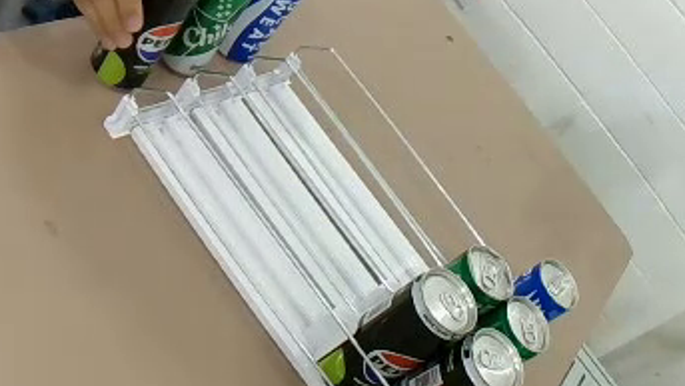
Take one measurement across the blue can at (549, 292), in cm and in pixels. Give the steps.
Physical size ~ 4.8 cm
Edge pixels: (531, 268), (564, 311)
Apparent size = sqrt((564 - 531)**2 + (311 - 268)**2) = 54 px
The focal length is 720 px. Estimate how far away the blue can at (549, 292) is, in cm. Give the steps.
Depth = focal length * physical size / apparent size = 720 * 4.8 / 54 = 64.0 cm
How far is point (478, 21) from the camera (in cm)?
214.3
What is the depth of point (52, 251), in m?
0.489
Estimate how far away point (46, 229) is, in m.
0.495
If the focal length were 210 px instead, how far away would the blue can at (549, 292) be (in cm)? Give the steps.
Depth = focal length * physical size / apparent size = 210 * 4.8 / 54 = 18.7 cm
